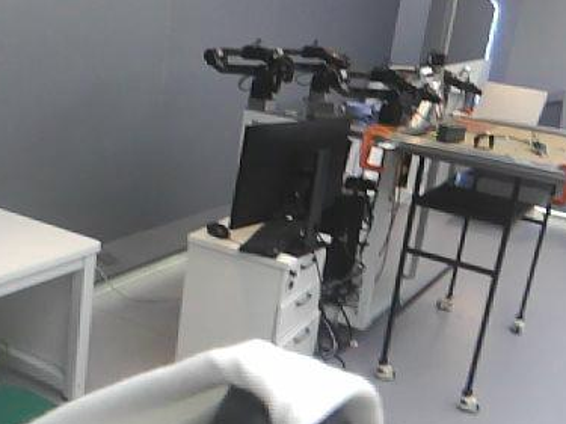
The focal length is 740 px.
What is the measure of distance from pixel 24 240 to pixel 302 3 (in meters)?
2.84

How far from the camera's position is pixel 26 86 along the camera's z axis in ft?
9.47

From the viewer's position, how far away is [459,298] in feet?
12.72

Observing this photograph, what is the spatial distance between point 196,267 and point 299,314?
0.40m

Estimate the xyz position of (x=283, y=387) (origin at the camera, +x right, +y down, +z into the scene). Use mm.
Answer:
(0, 26, 108)

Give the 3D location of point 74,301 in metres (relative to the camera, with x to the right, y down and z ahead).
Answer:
(-0.695, 0.298, 2.478)

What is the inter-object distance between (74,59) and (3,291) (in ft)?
4.19

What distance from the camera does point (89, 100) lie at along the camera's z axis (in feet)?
10.53

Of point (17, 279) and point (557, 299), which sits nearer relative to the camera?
point (17, 279)

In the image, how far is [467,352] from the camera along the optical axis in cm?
327.9

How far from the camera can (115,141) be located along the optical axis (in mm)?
3436

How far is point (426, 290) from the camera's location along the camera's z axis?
383.3 cm

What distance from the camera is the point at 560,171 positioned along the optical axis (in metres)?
2.66

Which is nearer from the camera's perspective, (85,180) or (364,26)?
(85,180)

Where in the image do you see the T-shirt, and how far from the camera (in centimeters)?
(289,362), 11.1 centimeters

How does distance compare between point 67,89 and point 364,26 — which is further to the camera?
point 364,26

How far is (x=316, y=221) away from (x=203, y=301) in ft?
1.61

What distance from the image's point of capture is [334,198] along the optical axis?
9.210 ft
